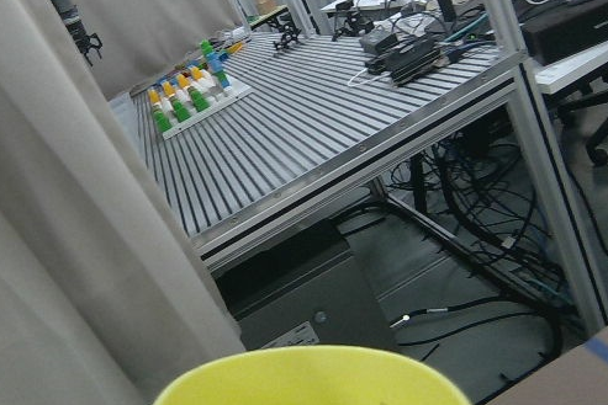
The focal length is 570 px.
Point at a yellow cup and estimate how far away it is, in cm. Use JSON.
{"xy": [299, 396], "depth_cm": 16.1}
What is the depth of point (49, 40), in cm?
82.6
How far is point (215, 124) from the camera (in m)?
1.527
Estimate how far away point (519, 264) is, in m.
1.498
